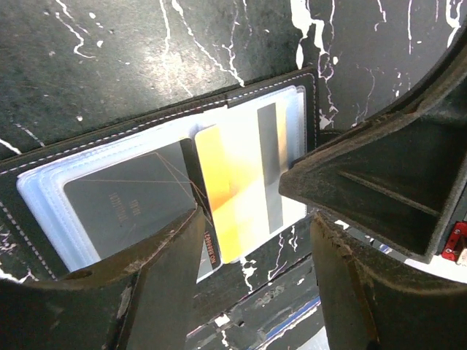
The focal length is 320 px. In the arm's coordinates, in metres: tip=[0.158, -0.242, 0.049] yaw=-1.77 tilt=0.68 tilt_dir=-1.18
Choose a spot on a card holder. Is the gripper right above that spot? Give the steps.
Card holder: at (0, 174)
Where the gripper would land: (230, 192)
Gap right in the image ≈ -0.088 m
Gap up in the image ≈ 0.035 m
Image right, in the arm's axes = (cos(yaw), sin(yaw)) = (cos(-1.77), sin(-1.77)) = (-0.198, -0.980)
Image up, in the arm's axes = (-sin(yaw), cos(yaw)) = (0.980, -0.198)
Move = gap right * image right + gap up * image up = -0.088 * (-0.198, -0.980) + 0.035 * (0.980, -0.198) = (0.052, 0.079) m
Target = tip + move = (0.158, -0.242) + (0.052, 0.079) = (0.210, -0.163) m
Length of the move = sqrt(0.052^2 + 0.079^2) = 0.095 m
Lined up (within 0.02 m)? 0.095 >= 0.02, so no
